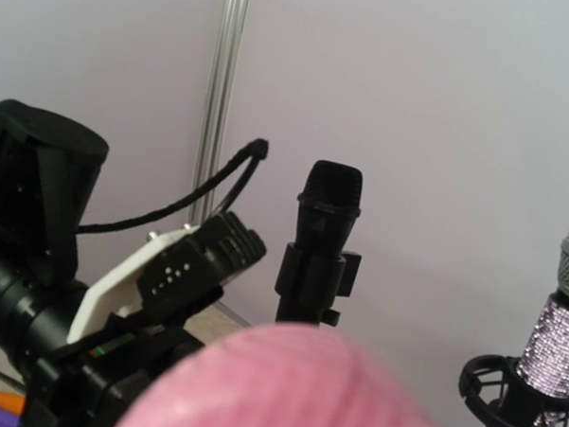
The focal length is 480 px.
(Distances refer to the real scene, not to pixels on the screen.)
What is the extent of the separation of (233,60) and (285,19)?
131 millimetres

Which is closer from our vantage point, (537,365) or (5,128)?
(5,128)

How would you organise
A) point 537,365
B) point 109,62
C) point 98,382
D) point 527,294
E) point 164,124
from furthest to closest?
point 164,124 → point 109,62 → point 527,294 → point 537,365 → point 98,382

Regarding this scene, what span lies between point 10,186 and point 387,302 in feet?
1.919

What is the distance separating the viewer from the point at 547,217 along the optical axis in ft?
1.777

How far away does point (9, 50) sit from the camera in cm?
56.8

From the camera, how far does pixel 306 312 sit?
367mm

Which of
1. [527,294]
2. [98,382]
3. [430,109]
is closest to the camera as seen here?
[98,382]

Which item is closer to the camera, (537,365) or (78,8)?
(537,365)

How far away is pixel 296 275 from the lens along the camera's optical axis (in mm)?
361

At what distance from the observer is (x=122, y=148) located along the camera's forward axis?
0.769 metres

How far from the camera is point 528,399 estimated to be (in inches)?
10.41

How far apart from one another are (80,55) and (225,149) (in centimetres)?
32.2

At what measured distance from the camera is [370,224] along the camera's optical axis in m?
0.707

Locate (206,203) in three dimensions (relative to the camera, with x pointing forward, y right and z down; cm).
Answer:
(93.5, -15.1, -2.0)

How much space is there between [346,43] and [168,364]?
23.12 inches

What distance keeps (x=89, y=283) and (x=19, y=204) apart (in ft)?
2.117

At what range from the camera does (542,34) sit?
514mm

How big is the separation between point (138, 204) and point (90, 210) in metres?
0.097

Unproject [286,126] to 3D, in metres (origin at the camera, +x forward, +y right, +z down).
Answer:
(0.786, 0.003, -0.143)

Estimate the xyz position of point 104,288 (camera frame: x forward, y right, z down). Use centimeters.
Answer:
(19.8, -7.7, 3.2)

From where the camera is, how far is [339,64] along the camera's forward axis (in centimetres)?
70.3

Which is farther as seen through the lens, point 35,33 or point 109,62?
point 109,62
